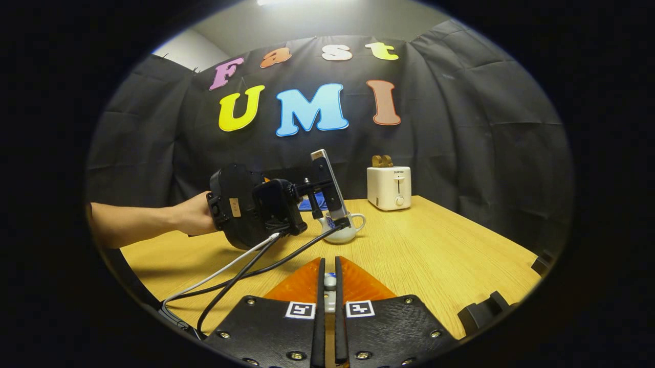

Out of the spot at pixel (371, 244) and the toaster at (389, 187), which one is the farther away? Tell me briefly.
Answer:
The toaster at (389, 187) is the farther one.
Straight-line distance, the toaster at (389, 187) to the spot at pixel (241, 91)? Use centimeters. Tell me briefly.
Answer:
Approximately 97.3 cm.
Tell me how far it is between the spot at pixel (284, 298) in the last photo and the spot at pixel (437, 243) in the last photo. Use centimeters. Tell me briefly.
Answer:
Approximately 33.2 cm.
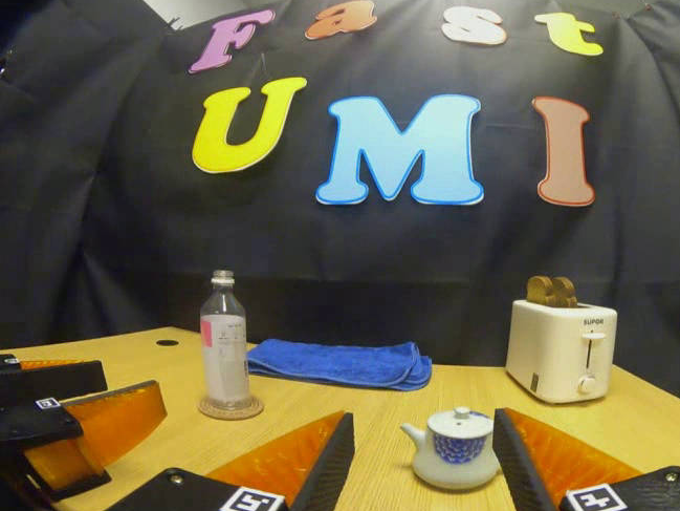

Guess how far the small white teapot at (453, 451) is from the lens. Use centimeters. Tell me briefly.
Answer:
Somewhere near 21.5 cm.
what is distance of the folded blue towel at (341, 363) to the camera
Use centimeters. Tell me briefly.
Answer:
Around 56.5 cm.
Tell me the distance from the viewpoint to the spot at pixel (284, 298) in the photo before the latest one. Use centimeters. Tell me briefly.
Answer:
Its depth is about 7.6 cm.
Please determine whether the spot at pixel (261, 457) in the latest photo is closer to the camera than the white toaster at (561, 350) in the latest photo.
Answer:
yes
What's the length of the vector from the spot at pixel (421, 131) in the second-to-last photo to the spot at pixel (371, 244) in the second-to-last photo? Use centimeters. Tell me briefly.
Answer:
Straight line: 70.1 cm.
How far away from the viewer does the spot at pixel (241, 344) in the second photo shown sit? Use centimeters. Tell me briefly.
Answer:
I'd say 39.4 cm.
